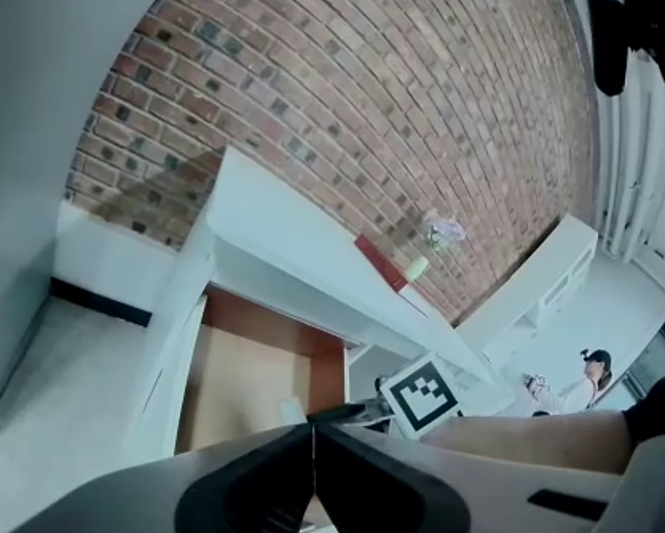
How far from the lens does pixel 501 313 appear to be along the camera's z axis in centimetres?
155.5

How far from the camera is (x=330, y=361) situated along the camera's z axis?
1.562 feet

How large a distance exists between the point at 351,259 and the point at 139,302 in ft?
2.793

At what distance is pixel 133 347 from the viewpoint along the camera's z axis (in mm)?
711

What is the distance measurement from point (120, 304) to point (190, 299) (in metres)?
0.799

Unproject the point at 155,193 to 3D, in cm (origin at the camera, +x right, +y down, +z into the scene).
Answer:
(-55.6, -25.3, 65.6)

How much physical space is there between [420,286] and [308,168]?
3.117 ft

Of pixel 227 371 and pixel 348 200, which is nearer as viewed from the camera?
pixel 227 371

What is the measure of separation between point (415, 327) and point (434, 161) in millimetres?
815

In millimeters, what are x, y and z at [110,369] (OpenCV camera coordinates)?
(-778, 334, 592)

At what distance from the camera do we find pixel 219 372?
1.143ft

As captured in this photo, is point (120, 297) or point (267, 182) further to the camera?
point (120, 297)

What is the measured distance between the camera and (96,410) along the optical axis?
46.5cm

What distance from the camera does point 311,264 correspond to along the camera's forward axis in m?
0.275

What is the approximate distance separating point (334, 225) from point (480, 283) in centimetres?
140.1

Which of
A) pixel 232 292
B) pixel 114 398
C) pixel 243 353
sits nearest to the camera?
pixel 232 292

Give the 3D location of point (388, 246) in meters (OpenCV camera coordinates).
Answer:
(0.263, -0.097, 1.138)

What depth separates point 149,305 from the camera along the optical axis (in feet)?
2.620

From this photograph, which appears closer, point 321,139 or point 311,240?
point 311,240

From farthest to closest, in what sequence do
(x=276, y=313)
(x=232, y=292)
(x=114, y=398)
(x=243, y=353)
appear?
(x=114, y=398) → (x=243, y=353) → (x=276, y=313) → (x=232, y=292)

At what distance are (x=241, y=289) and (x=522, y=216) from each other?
1790 mm

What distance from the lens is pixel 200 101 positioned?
0.579 meters

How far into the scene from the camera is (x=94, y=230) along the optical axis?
595 millimetres
